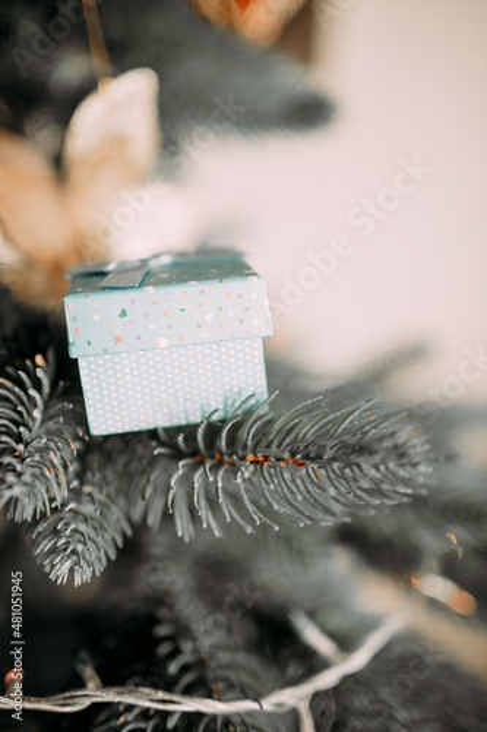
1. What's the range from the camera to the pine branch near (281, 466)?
~155 millimeters
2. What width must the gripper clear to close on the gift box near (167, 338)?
~53 millimeters
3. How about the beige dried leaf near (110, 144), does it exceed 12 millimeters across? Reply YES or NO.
YES
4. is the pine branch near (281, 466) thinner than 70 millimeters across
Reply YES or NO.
YES
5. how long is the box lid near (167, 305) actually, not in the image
~52 millimeters
